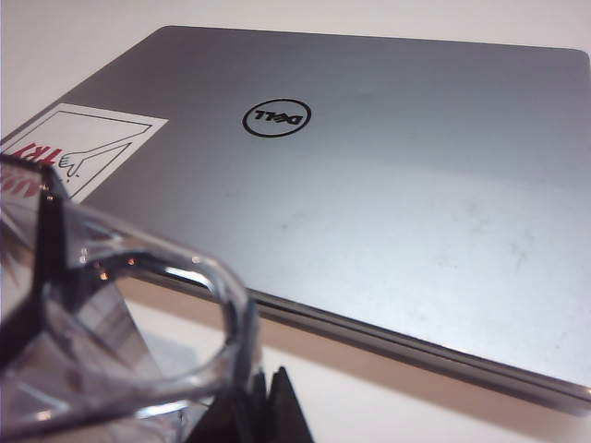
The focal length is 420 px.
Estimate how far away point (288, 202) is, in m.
0.192
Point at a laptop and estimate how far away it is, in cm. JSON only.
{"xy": [391, 188], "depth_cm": 19.1}
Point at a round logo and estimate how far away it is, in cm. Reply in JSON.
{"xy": [278, 117], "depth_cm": 24.3}
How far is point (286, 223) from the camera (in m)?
0.183
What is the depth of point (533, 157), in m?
0.195
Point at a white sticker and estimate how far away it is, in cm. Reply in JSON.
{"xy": [87, 142], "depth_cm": 24.7}
